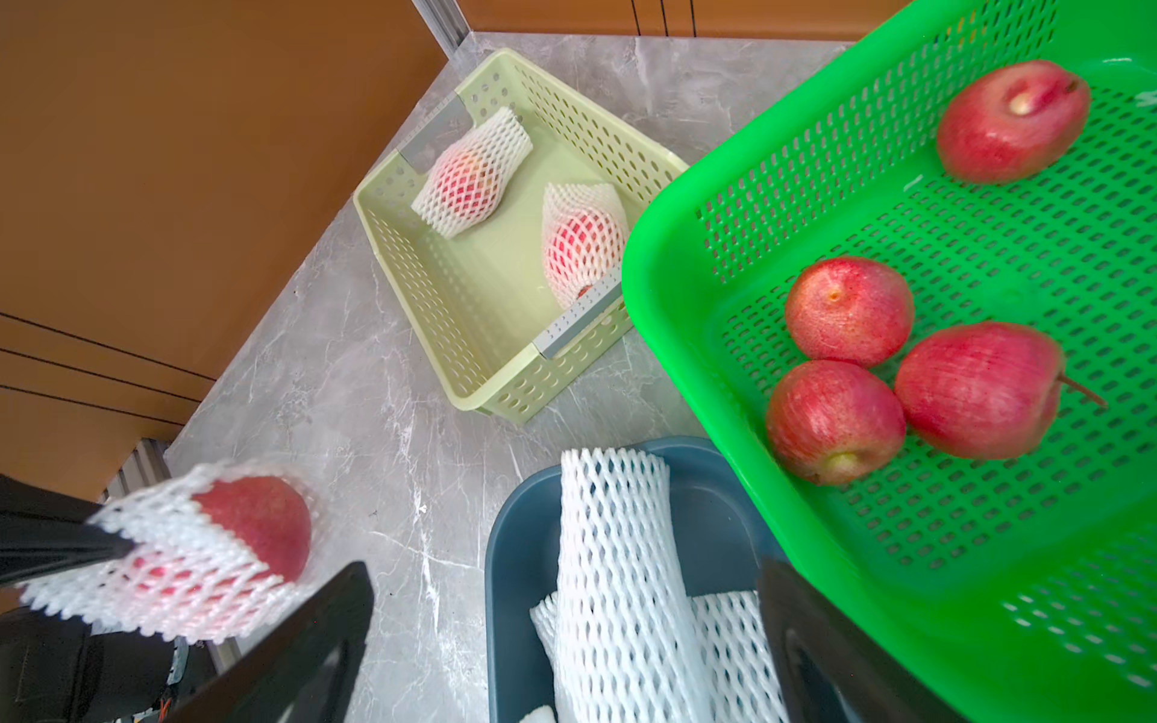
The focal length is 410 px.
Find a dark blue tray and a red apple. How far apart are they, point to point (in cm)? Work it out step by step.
Dark blue tray: pixel (725, 540), depth ≈ 24.8 cm
Red apple: pixel (1014, 122), depth ≈ 22.3 cm
Difference in the image plane ≈ 27.1 cm
Depth difference = 24.8 - 22.3 = 2.5 cm
Straight-line distance = √(difference in the image plane² + depth difference²) = √(27.1² + 2.5²) = 27.2 cm
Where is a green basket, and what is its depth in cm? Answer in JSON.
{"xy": [990, 566], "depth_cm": 19.9}
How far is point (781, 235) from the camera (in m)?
0.28
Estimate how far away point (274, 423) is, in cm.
46.4
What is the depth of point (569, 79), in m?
0.48
